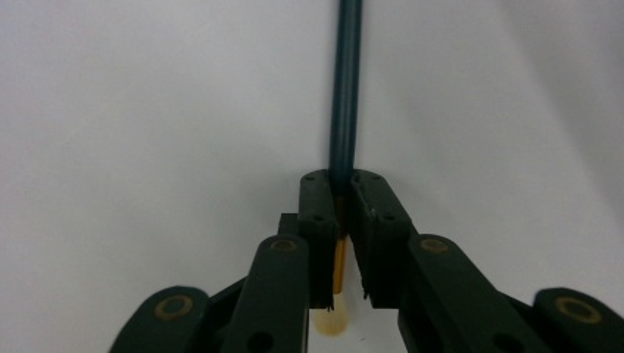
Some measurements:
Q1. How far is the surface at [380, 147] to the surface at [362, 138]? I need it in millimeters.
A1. Approx. 7mm

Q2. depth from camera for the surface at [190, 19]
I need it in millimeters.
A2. Approx. 93mm

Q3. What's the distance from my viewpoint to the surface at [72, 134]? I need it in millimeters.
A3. Approx. 99mm

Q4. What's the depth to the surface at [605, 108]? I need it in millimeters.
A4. Approx. 102mm

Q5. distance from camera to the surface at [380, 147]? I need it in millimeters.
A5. Approx. 103mm

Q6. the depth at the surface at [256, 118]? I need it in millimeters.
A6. Approx. 100mm

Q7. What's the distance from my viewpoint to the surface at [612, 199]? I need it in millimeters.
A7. Approx. 110mm

